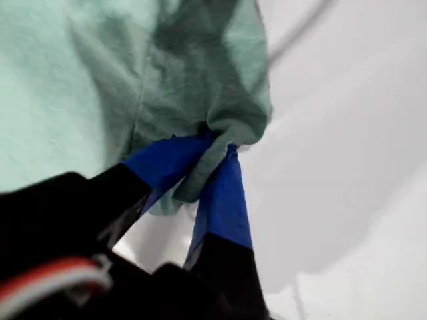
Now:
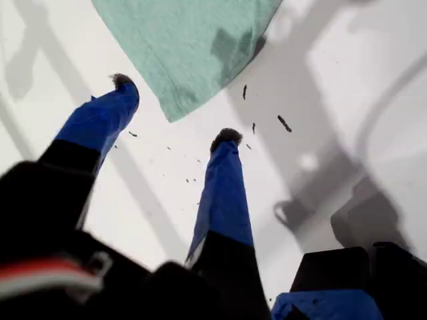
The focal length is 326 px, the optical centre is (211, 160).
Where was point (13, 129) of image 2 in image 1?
out of view
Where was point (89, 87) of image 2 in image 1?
out of view
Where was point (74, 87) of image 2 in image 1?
out of view
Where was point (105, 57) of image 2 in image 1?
out of view
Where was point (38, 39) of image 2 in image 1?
out of view
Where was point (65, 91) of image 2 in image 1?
out of view
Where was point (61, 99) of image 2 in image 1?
out of view
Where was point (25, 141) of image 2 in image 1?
out of view
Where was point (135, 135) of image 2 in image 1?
out of view
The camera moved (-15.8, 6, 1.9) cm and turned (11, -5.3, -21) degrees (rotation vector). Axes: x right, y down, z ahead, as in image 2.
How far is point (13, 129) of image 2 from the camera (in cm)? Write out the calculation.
In image 1: out of view, so can't triangulate
Depth by eye ≈ 38.6 cm
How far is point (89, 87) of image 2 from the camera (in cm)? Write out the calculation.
In image 1: out of view, so can't triangulate
Depth by eye ≈ 30.9 cm
